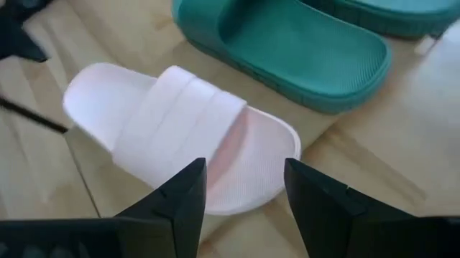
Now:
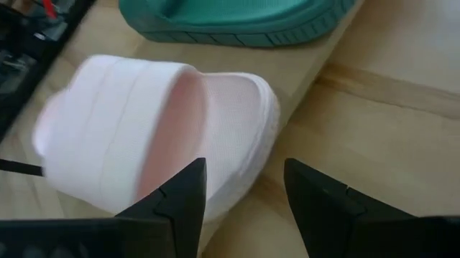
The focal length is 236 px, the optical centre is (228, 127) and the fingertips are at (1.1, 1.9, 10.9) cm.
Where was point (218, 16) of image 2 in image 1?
[271, 68]
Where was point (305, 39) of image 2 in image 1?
[325, 110]
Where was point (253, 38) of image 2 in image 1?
[290, 92]
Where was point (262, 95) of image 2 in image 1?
[296, 147]
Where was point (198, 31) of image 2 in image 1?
[249, 68]
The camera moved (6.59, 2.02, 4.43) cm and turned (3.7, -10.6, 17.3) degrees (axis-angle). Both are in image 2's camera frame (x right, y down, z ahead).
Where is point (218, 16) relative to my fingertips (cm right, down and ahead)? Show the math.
Match in image 1: (271, 68)
Lens distortion: small
With the camera's turn undone = (271, 68) rotated by (-3.7, 10.6, -17.3) degrees = (298, 64)
Disparity in x = 298 − 218 = 80 px
Pixels from centre = 298 − 228 = 70 px
Depth = (focal length × move right − pixels from centre × move ahead) / disparity = (236 × 6.59 − 70 × 4.43) / 80 = (1555.24 − 310.1) / 80 = 1245.14 / 80 = 15.6 cm
Right of the camera = (x − centre x) × depth / focal length = (218 − 228) × 15.6 / 236 = -0.7 cm
Down from the camera = (y − centre y) × depth / focal length = (16 − 127) × 15.6 / 236 = -7.3 cm
Offset = (right, down, depth) − fingertips = (-0.7, -7.3, 15.6) − (1.1, 1.9, 10.9) = (-1.8, -9.2, 4.7) cm
Between the fingers? no
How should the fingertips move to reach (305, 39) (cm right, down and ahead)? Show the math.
Match in image 1: (325, 110)
Lens distortion: small
With the camera's turn undone = (325, 110) rotated by (-3.7, 10.6, -17.3) degrees = (371, 87)
Disparity in x = 371 − 305 = 66 px
Pixels from centre = 371 − 228 = 143 px
Depth = (focal length × move right − pixels from centre × move ahead) / disparity = (236 × 6.59 − 143 × 4.43) / 66 = (1555.24 − 633.49) / 66 = 921.75 / 66 = 14.0 cm
Right of the camera = (x − centre x) × depth / focal length = (305 − 228) × 14.0 / 236 = 4.6 cm
Down from the camera = (y − centre y) × depth / focal length = (39 − 127) × 14.0 / 236 = -5.2 cm
Offset = (right, down, depth) − fingertips = (4.6, -5.2, 14.0) − (1.1, 1.9, 10.9) = (3.5, -7.1, 3.1) cm
Between the fingers? no
